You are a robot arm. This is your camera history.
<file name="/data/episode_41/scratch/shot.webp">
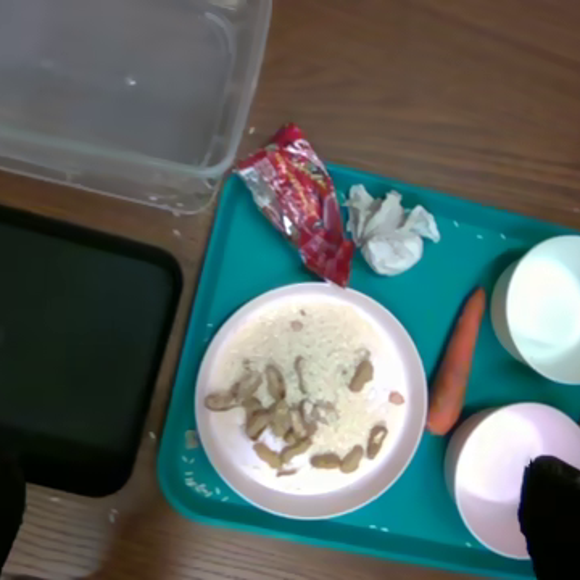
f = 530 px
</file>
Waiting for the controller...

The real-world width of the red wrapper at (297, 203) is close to 6 cm.
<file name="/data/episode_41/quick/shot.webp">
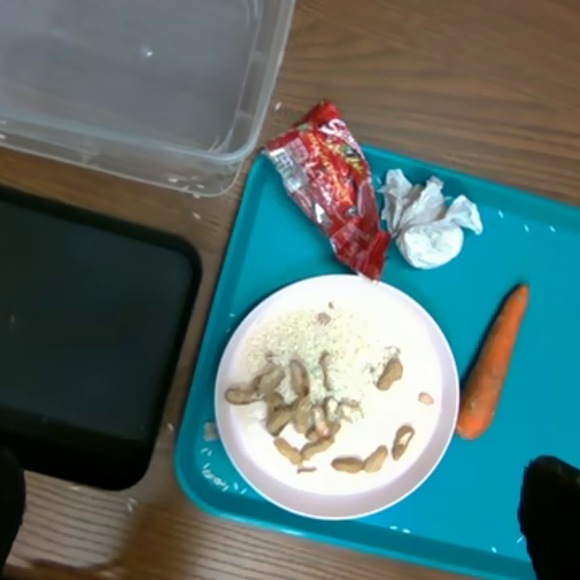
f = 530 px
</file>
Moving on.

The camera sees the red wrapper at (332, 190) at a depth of 39 cm.
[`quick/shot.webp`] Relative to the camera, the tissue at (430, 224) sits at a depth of 39 cm.
